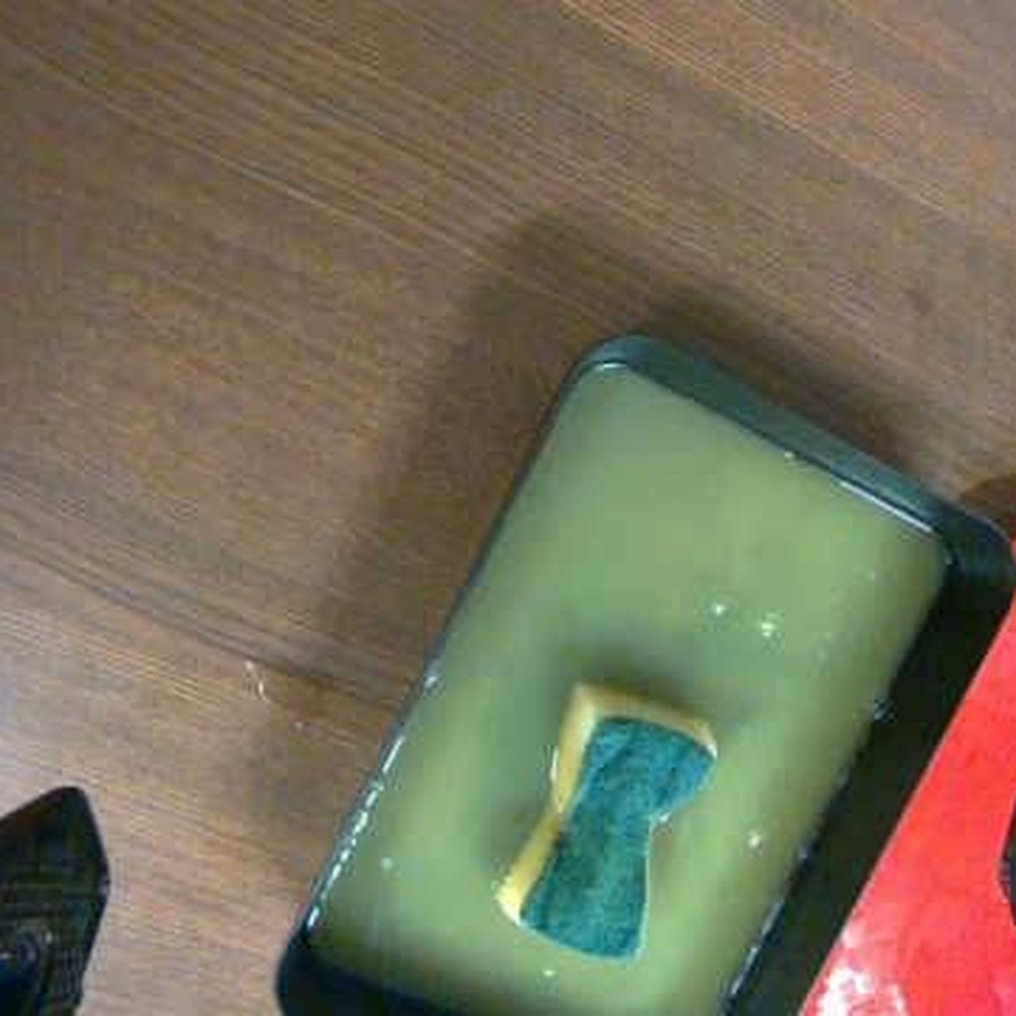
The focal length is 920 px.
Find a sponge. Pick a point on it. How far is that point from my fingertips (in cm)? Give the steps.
Where the fingertips would meet: at (553, 834), depth ≈ 9.5 cm
Sponge: at (613, 828), depth ≈ 33.6 cm
Ahead = object depth - fingertip depth = 33.6 - 9.5 = 24.1 cm
Right of the fingertips ≈ 2.0 cm
Down from the fingertips ≈ 8.3 cm
Total distance = √(ahead² + right² + down²) = √(24.1² + 2.0² + 8.3²) = 25.6 cm
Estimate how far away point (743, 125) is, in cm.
34.4
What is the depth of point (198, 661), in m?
0.332
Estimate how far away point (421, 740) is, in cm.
34.4
